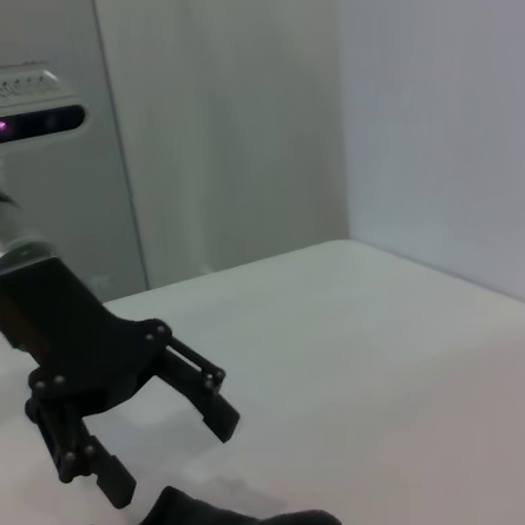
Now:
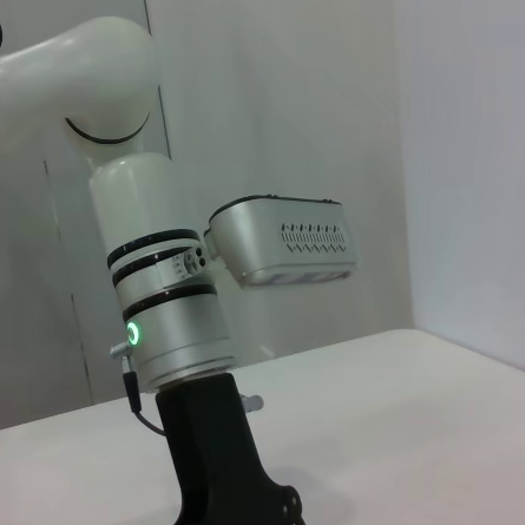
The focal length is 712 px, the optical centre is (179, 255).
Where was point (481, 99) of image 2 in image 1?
out of view
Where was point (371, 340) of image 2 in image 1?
[305, 252]
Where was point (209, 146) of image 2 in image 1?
[148, 61]
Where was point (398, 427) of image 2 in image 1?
[328, 335]
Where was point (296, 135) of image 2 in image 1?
[236, 46]
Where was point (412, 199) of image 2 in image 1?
[348, 108]
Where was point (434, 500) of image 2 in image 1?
[360, 403]
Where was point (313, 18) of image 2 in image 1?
out of view
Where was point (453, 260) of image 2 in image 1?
[387, 168]
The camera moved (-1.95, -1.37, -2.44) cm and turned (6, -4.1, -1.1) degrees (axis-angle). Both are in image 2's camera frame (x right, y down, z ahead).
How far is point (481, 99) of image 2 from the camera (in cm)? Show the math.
In image 1: out of view, so can't triangulate
Depth ≈ 69.2 cm
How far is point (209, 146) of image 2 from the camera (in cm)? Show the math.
In image 1: (148, 61)
Lens distortion: small
With the camera's turn undone = (148, 61) rotated by (-6, 4.1, 1.1) degrees = (202, 139)
Shift in x = 202 − 209 = -7 px, too small to triangulate
Depth ≈ 181.8 cm
